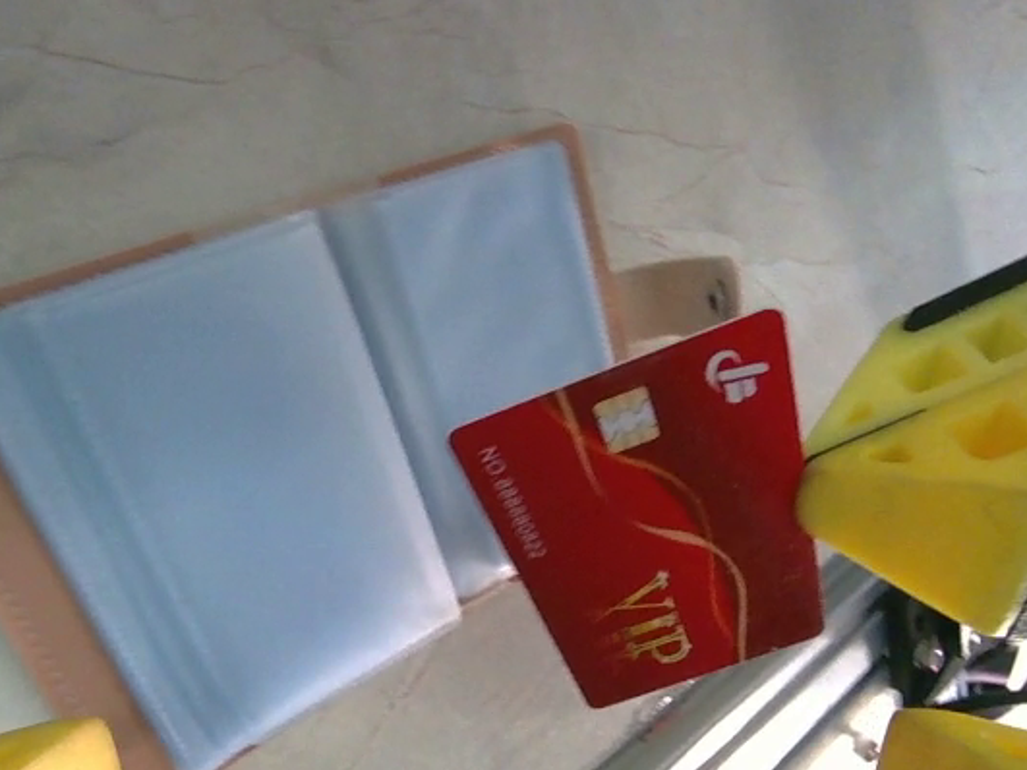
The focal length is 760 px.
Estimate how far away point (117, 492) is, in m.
0.13
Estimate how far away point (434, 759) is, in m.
0.20
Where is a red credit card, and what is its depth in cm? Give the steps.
Position in the image: (648, 519)
Edge pixels: (519, 577), (801, 468)
Span in the image = √((801 − 519)² + (577 − 468)²) = 302 px
Physical span ≈ 5.3 cm
Depth = focal length × physical span / span in the image = 760 × 5.3 / 302 = 13.3 cm
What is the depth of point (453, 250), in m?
0.17
